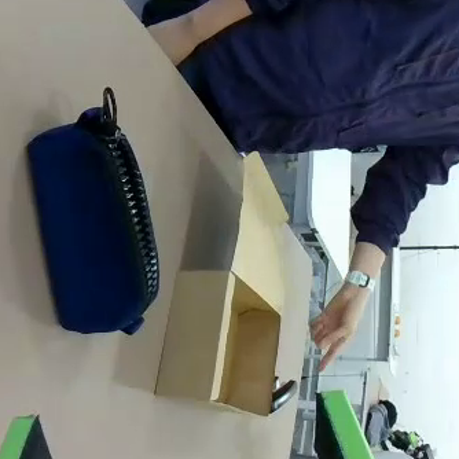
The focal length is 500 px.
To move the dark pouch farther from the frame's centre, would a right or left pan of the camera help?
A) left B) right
B
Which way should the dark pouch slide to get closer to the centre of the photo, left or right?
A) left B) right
B
